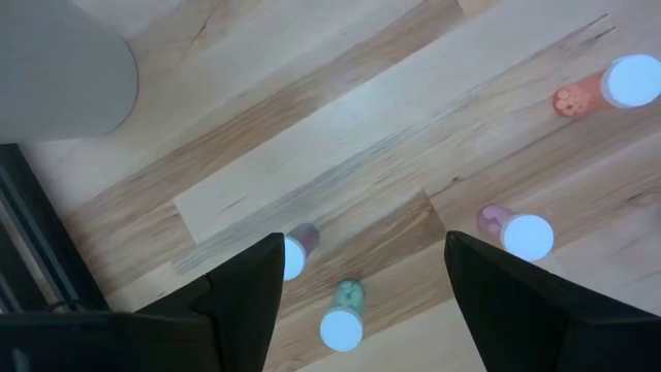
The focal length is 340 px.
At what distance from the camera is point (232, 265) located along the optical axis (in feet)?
0.262

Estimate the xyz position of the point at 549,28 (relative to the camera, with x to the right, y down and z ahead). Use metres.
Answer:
(0.150, -0.112, 0.229)

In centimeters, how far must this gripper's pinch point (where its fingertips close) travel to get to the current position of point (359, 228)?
15.1

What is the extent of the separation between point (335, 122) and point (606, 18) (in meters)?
0.197

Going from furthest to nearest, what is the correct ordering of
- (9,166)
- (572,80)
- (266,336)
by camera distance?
(9,166) > (572,80) > (266,336)

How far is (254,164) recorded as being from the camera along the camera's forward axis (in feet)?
0.878

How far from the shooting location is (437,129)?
0.246 meters

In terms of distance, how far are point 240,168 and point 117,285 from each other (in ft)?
0.514

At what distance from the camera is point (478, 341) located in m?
0.088

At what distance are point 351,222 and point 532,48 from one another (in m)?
0.179

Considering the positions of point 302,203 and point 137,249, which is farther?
point 137,249

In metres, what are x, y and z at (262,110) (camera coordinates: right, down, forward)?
(-0.056, -0.062, 0.263)

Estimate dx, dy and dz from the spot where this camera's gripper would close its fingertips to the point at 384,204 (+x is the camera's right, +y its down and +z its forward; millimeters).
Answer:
(29, -8, 146)

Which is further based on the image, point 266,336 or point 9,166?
point 9,166

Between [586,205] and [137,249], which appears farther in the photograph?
[137,249]

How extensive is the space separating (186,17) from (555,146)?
29.7 centimetres

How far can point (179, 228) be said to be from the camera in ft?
0.923

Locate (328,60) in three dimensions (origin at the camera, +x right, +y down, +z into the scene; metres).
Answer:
(-0.004, -0.097, 0.253)

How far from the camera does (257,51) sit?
0.852 feet

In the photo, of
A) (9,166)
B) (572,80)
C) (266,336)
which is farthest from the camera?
(9,166)

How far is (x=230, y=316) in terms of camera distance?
65mm

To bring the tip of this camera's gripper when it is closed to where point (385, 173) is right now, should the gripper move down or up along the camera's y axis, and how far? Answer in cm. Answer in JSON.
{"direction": "up", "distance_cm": 3.1}

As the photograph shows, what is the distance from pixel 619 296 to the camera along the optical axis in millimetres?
237

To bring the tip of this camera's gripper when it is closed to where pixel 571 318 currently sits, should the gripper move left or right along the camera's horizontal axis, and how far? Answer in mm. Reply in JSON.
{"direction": "right", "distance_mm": 31}

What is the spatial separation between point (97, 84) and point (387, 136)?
21.0 centimetres

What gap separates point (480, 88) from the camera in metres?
0.239

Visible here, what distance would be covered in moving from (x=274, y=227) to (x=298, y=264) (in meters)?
0.072
